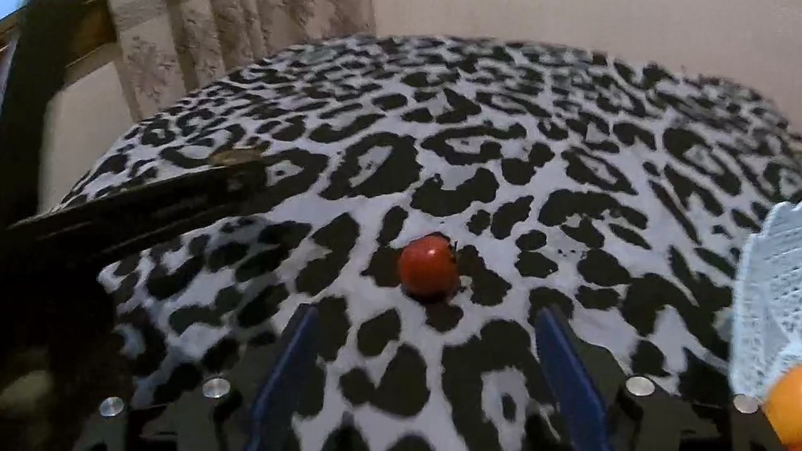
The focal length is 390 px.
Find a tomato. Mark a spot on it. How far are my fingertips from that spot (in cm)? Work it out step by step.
Where the fingertips would meet: pixel (427, 319), depth ~ 12.9 cm
Tomato: pixel (428, 269), depth ~ 18.0 cm
Ahead = object depth - fingertip depth = 18.0 - 12.9 = 5.1 cm
Right of the fingertips ~ 0.1 cm
Down from the fingertips ~ -1.0 cm
Straight-line distance = sqrt(ahead**2 + right**2 + down**2) = sqrt(5.1**2 + 0.1**2 + (-1.0)**2) = 5.2 cm
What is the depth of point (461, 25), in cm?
111.4
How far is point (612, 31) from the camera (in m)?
0.915
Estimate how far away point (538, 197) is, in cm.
23.3
